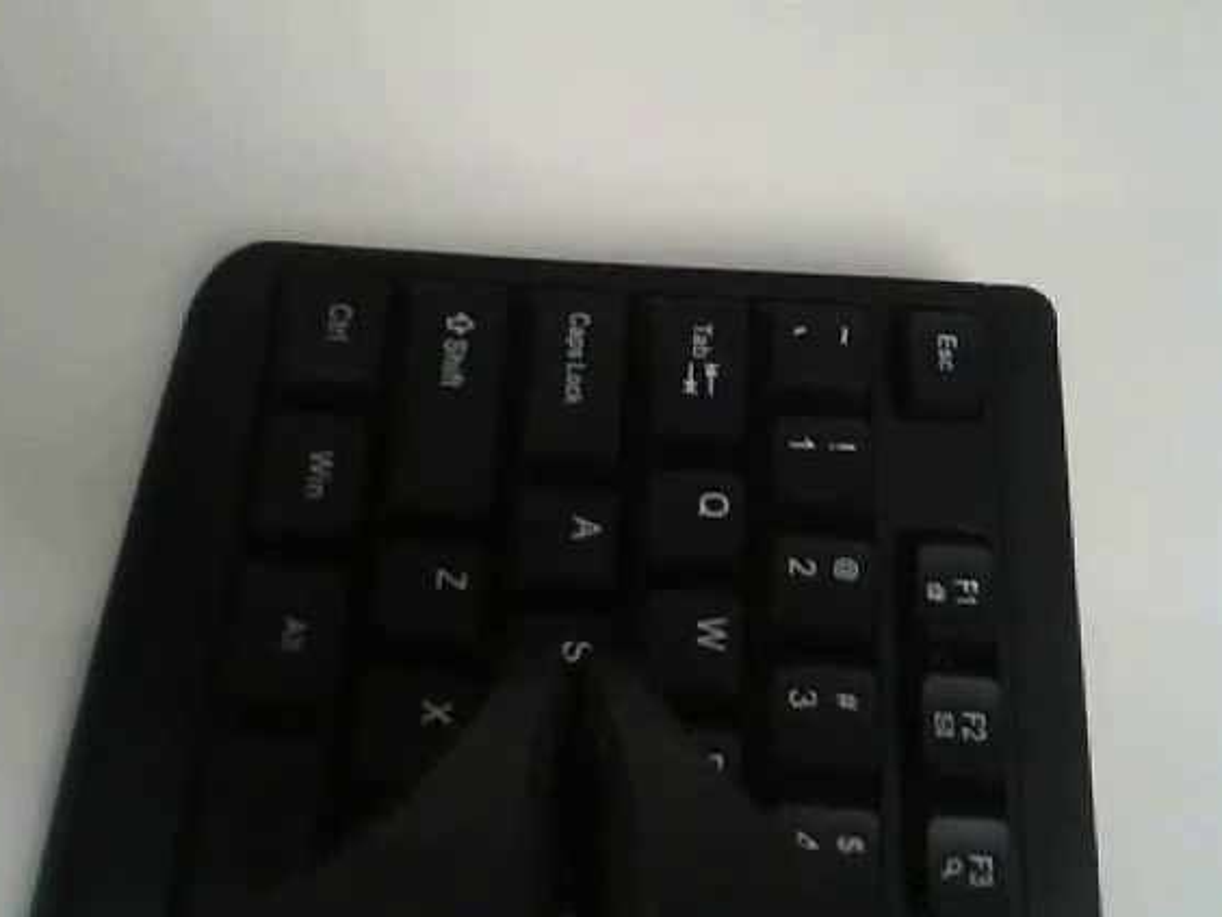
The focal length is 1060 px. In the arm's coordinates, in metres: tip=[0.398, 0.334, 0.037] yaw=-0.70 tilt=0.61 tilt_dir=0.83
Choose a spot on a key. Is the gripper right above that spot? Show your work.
Key: pixel (445, 460)
Spot straight below the gripper: (552, 770)
Gap right in the image ≈ -0.018 m
Gap up in the image ≈ 0.044 m
Image right, in the arm's axes = (cos(yaw), sin(yaw)) = (cos(-0.70), sin(-0.70)) = (0.765, -0.644)
Image up, in the arm's axes = (-sin(yaw), cos(yaw)) = (0.644, 0.765)
Move = gap right × image right + gap up × image up = -0.018 × (0.765, -0.644) + 0.044 × (0.644, 0.765) = (0.015, 0.045) m
New position = tip + move = (0.398, 0.334) + (0.015, 0.045) = (0.413, 0.379) m
Distance to move = √(0.015² + 0.045²) = 0.047 m
Lined up (within 0.02 m)? 0.047 ≥ 0.02, so no
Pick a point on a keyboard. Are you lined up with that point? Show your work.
Keyboard: pixel (778, 486)
Spot straight below the gripper: (552, 770)
Gap right in the image ≈ 0.032 m
Gap up in the image ≈ 0.041 m
Image right, in the arm's axes = (cos(yaw), sin(yaw)) = (cos(-0.70), sin(-0.70)) = (0.765, -0.644)
Image up, in the arm's axes = (-sin(yaw), cos(yaw)) = (0.644, 0.765)
Move = gap right × image right + gap up × image up = 0.032 × (0.765, -0.644) + 0.041 × (0.644, 0.765) = (0.051, 0.011) m
New position = tip + move = (0.398, 0.334) + (0.051, 0.011) = (0.449, 0.345) m
Distance to move = √(0.051² + 0.011²) = 0.052 m
Lined up (within 0.02 m)? 0.052 ≥ 0.02, so no
